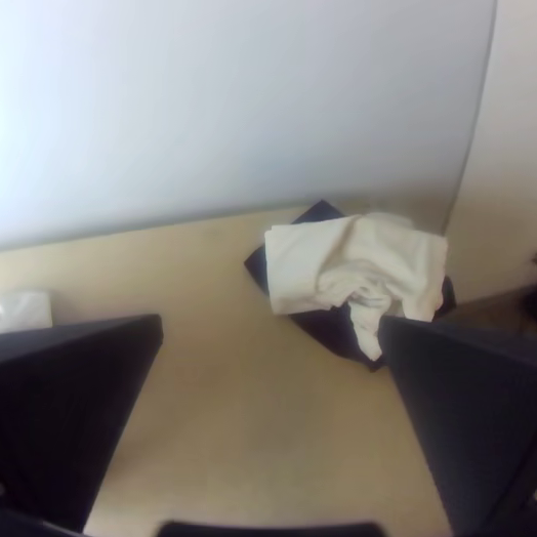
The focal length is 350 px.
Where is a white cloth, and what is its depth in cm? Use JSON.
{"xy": [360, 260], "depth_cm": 44.7}
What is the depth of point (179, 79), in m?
0.57
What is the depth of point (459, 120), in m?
0.69
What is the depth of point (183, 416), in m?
0.40
